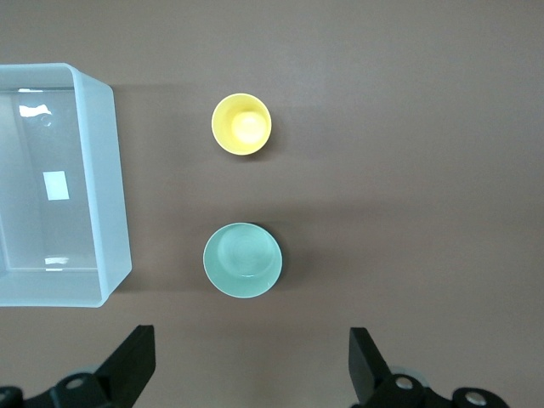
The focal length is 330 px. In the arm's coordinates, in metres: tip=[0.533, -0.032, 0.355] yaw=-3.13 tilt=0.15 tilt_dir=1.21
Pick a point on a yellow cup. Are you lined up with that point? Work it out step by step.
Yellow cup: pixel (240, 118)
Going straight down, the gripper lands at: (280, 193)
Error right in the image ≈ -0.059 m
Error up in the image ≈ 0.117 m
Image right, in the arm's axes = (cos(yaw), sin(yaw)) = (cos(-3.13), sin(-3.13)) = (-1.000, -0.012)
Image up, in the arm's axes = (-sin(yaw), cos(yaw)) = (0.012, -1.000)
Move = error right × image right + error up × image up = -0.059 × (-1.000, -0.012) + 0.117 × (0.012, -1.000) = (0.060, -0.116) m
Goal = tip + move = (0.533, -0.032) + (0.060, -0.116) = (0.593, -0.148) m
Distance to move = √(0.060² + (-0.116)²) = 0.131 m
Lined up (within 0.02 m)? 0.131 ≥ 0.02, so no
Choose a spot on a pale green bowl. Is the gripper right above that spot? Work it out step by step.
Pale green bowl: pixel (242, 254)
Going straight down, the gripper lands at: (280, 193)
Error right in the image ≈ -0.065 m
Error up in the image ≈ -0.100 m
Image right, in the arm's axes = (cos(yaw), sin(yaw)) = (cos(-3.13), sin(-3.13)) = (-1.000, -0.012)
Image up, in the arm's axes = (-sin(yaw), cos(yaw)) = (0.012, -1.000)
Move = error right × image right + error up × image up = -0.065 × (-1.000, -0.012) + (-0.100) × (0.012, -1.000) = (0.064, 0.101) m
Goal = tip + move = (0.533, -0.032) + (0.064, 0.101) = (0.597, 0.069) m
Distance to move = √(0.064² + 0.101²) = 0.120 m
Lined up (within 0.02 m)? 0.120 ≥ 0.02, so no
